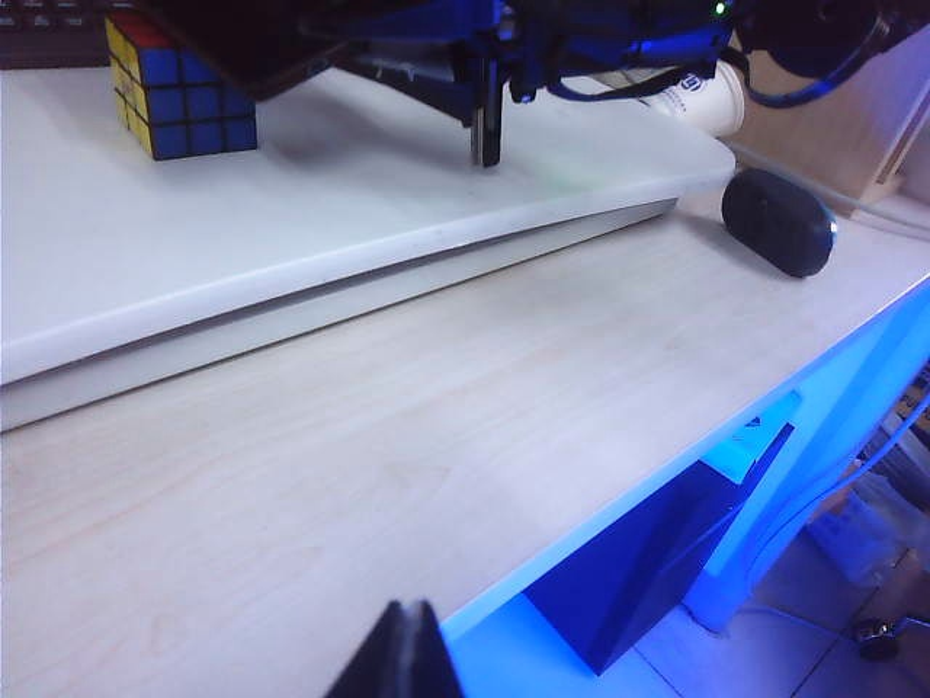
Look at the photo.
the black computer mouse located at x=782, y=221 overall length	90 mm
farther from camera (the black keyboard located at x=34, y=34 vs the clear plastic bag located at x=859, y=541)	the clear plastic bag
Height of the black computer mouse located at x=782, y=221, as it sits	55 mm
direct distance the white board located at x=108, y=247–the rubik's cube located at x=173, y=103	99 mm
